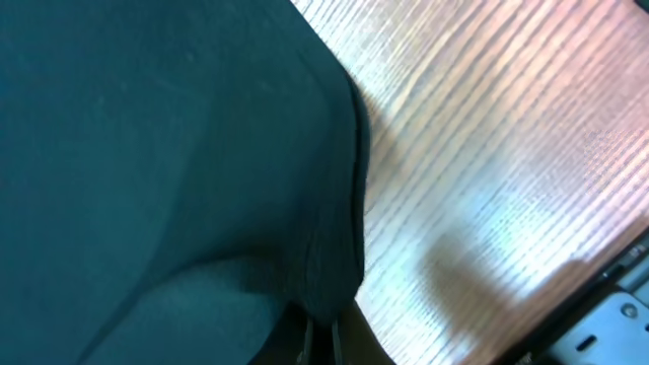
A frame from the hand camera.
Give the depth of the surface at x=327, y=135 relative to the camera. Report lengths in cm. 25.4cm
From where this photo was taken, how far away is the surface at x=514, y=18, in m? 0.223m
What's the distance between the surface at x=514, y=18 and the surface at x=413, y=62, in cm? 7.2cm
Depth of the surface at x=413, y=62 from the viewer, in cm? 23.6cm
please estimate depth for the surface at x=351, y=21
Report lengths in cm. 23.6cm
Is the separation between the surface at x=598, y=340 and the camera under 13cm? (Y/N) N
